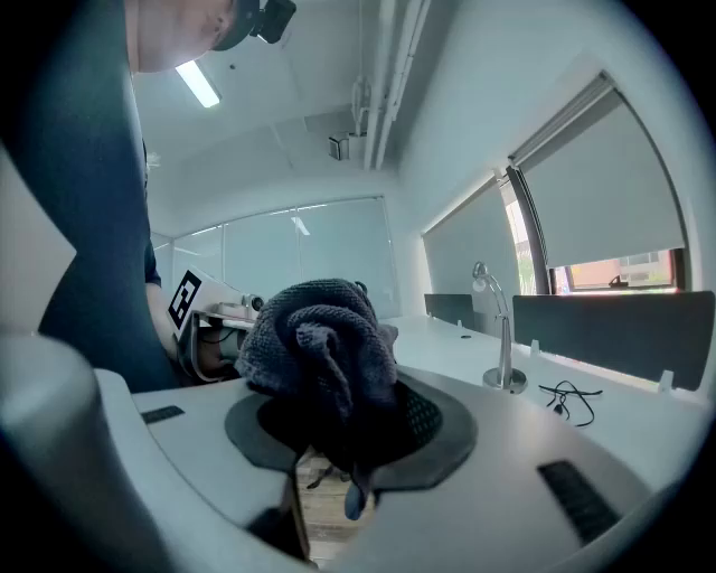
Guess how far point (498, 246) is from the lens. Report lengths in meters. Somewhere near 0.894 meters.
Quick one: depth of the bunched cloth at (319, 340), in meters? It's 0.070 meters away.
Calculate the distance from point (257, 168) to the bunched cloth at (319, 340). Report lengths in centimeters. About 316.3 centimeters, straight-line.
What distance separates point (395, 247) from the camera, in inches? 83.8 inches.
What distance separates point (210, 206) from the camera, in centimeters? Maybe 212.1 centimeters.
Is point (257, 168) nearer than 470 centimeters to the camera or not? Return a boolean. true
